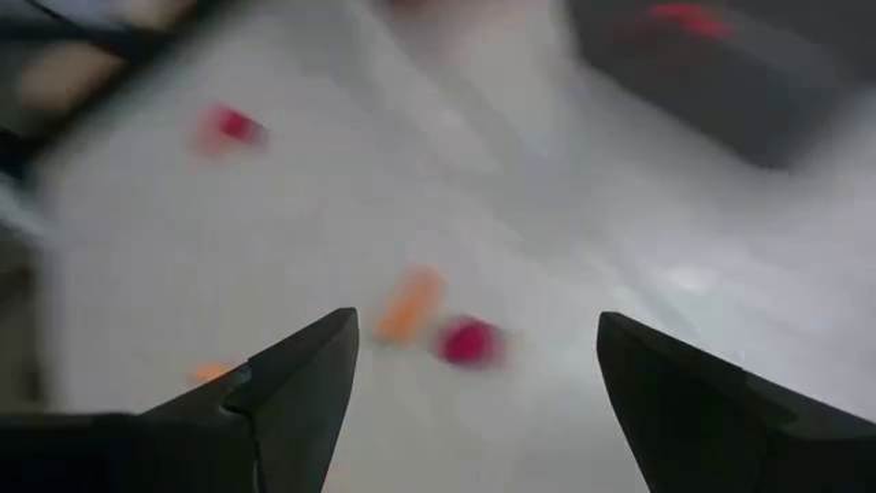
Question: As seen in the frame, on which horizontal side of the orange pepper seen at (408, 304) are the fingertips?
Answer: right

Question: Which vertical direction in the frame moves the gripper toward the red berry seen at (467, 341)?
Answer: down

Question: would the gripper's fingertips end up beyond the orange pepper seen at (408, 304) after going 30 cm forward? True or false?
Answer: True.

